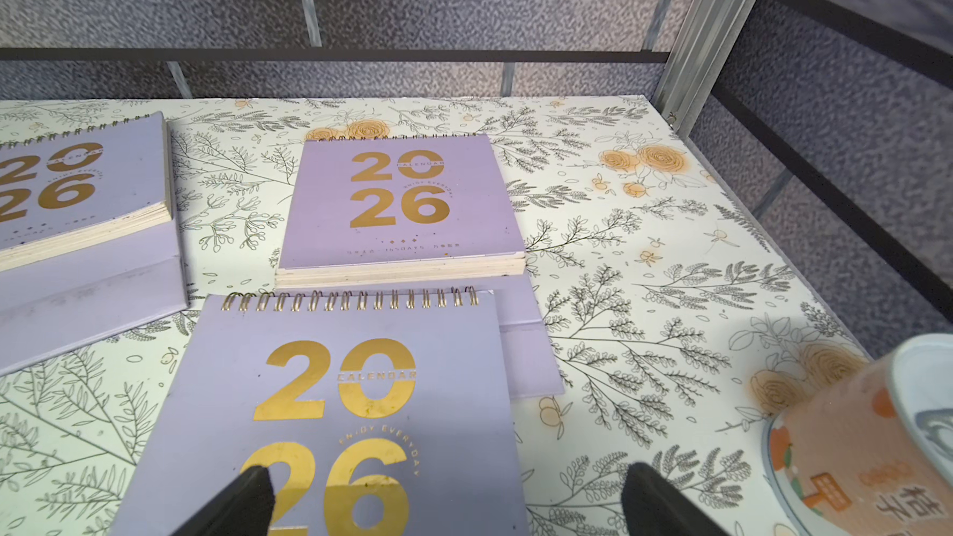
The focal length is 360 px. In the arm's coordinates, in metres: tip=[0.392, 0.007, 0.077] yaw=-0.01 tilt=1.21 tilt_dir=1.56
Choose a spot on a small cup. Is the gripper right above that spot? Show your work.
Small cup: pixel (858, 449)
Spot straight below the gripper: (443, 524)
Gap right in the picture: about 0.151 m
Gap up in the picture: about 0.020 m
Picture right, in the arm's axes = (cos(yaw), sin(yaw)) = (cos(-0.01), sin(-0.01)) = (1.000, -0.010)
Picture up, in the arm's axes = (-sin(yaw), cos(yaw)) = (0.010, 1.000)
Move = gap right * picture right + gap up * picture up = 0.151 * (1.000, -0.010) + 0.020 * (0.010, 1.000) = (0.151, 0.018) m
Goal = tip + move = (0.392, 0.007) + (0.151, 0.018) = (0.543, 0.025) m
Distance to move = sqrt(0.151^2 + 0.018^2) = 0.152 m
Lined up (within 0.02 m)? 0.152 >= 0.02, so no
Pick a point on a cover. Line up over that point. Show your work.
Cover: pixel (390, 199)
Spot straight below the gripper: (443, 524)
Gap right in the picture: about -0.038 m
Gap up in the picture: about 0.179 m
Picture right, in the arm's axes = (cos(yaw), sin(yaw)) = (cos(-0.01), sin(-0.01)) = (1.000, -0.010)
Picture up, in the arm's axes = (-sin(yaw), cos(yaw)) = (0.010, 1.000)
Move = gap right * picture right + gap up * picture up = -0.038 * (1.000, -0.010) + 0.179 * (0.010, 1.000) = (-0.036, 0.179) m
Goal = tip + move = (0.392, 0.007) + (-0.036, 0.179) = (0.356, 0.186) m
Distance to move = sqrt((-0.036)^2 + 0.179^2) = 0.183 m
Lined up before the move (within 0.02 m)? 0.183 >= 0.02, so no
